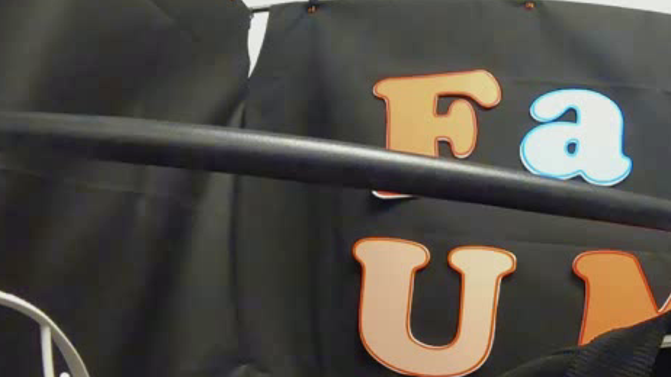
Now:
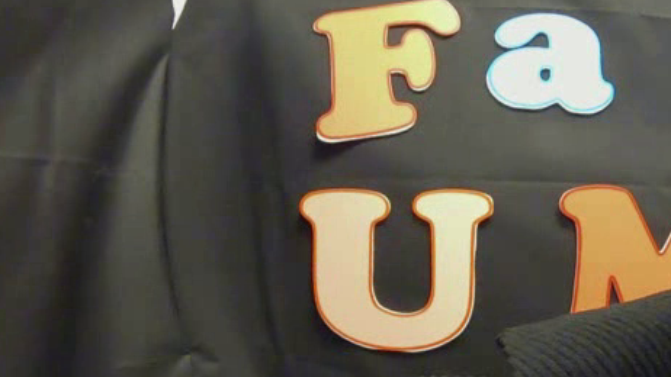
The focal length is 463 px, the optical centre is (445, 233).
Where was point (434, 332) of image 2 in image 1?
[458, 364]
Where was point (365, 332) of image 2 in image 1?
[400, 360]
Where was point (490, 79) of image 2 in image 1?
[523, 149]
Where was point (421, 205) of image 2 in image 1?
[456, 258]
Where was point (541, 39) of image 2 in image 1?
[570, 114]
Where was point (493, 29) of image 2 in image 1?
[529, 103]
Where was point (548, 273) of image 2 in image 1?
[557, 322]
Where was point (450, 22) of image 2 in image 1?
[492, 94]
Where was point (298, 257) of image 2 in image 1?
[348, 293]
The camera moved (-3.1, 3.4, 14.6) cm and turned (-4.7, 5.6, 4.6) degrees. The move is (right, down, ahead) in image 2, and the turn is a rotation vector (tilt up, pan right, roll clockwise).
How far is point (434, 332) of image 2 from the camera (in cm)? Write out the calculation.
Match in image 1: (458, 364)
Lens distortion: too large to triangulate
Depth ≈ 79.1 cm
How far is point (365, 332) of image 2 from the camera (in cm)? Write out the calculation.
Match in image 1: (400, 360)
Lens distortion: too large to triangulate
Depth ≈ 78.2 cm
